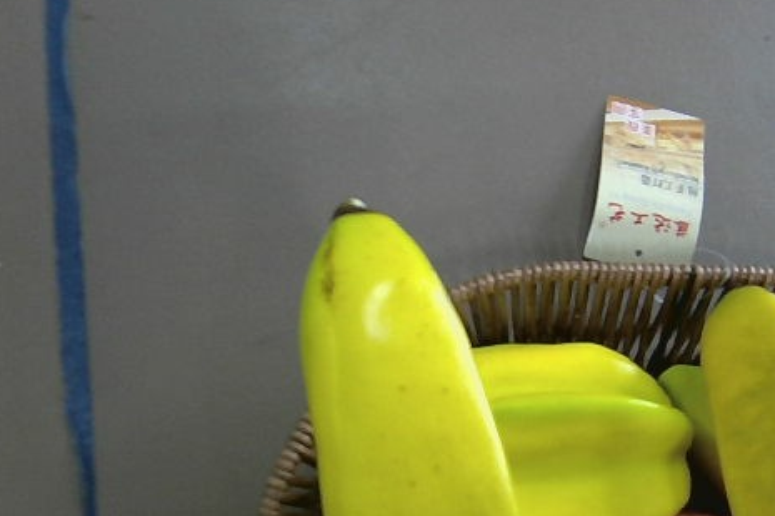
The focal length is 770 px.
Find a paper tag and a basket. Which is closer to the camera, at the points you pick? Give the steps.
Paper tag: at (649, 197), depth ≈ 30.4 cm
Basket: at (645, 310), depth ≈ 27.1 cm
Compare the depths: 27.1 < 30.4
Closer to the camera: basket
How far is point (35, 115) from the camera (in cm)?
29.3
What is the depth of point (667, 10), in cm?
32.7
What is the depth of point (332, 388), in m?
0.14
